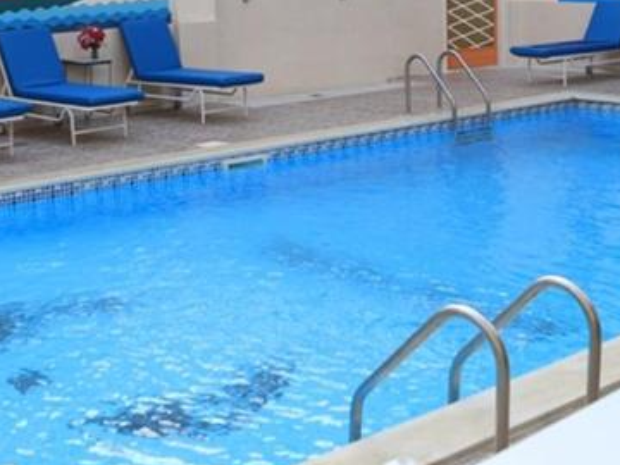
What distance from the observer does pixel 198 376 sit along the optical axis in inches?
225

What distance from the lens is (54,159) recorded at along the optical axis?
9828 millimetres

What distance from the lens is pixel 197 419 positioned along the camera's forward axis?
5.23m

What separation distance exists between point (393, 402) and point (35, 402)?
4.81ft

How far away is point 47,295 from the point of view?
6.99m

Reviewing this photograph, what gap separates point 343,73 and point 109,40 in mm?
3034

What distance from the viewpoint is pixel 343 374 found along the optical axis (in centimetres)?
573

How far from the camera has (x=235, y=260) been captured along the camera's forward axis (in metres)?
7.60

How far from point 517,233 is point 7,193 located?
3.32 m

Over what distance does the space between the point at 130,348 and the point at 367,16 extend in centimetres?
854

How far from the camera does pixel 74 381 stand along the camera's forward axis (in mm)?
5686

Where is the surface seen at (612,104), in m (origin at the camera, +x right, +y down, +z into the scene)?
(2.83, -1.20, 12.39)

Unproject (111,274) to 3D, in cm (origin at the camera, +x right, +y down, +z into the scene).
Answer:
(-110, 23, 737)

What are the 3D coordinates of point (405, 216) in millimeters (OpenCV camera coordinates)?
(619, -107, 8606)

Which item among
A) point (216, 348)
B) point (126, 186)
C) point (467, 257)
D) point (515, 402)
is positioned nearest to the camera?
point (515, 402)

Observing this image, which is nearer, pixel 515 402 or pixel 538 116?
pixel 515 402

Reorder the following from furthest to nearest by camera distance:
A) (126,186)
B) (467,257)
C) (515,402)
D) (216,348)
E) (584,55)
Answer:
(584,55)
(126,186)
(467,257)
(216,348)
(515,402)

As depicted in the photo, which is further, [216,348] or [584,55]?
[584,55]

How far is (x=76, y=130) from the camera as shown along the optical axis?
36.7 feet

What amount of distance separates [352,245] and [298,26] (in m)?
5.96

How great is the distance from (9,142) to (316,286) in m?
4.06

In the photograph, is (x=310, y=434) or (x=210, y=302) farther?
(x=210, y=302)

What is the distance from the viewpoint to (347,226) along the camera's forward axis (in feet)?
27.4
